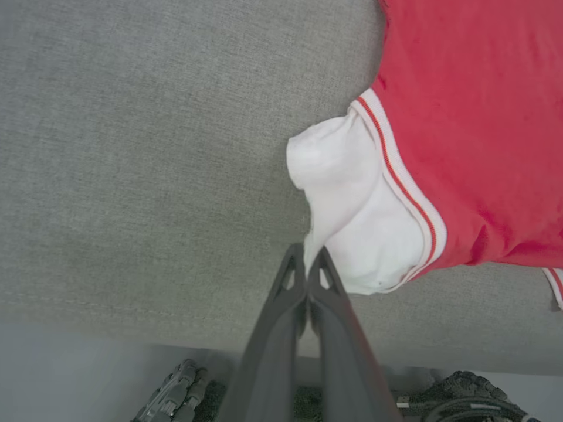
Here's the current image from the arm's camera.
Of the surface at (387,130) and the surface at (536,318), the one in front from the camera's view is the surface at (387,130).
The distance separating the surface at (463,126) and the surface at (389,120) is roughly 6 cm.
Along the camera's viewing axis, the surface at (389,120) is 17 cm out.
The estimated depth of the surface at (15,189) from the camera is 17 cm.
